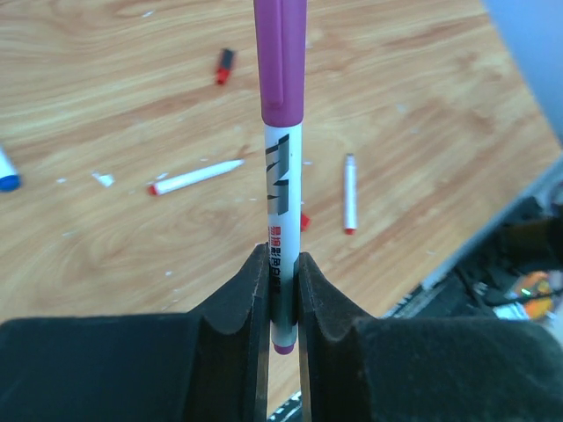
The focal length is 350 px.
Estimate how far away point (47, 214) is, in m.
0.240
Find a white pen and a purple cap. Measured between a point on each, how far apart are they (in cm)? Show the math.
White pen: at (182, 180), depth ≈ 27.8 cm
Purple cap: at (280, 19), depth ≈ 7.1 cm
Difference across the image ≈ 8.4 cm
Depth difference = 27.8 - 7.1 = 20.7 cm
Distance = sqrt(difference across the image^2 + depth difference^2) = sqrt(8.4^2 + 20.7^2) = 22.3 cm
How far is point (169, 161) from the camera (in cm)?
28.4
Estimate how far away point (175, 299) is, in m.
0.263
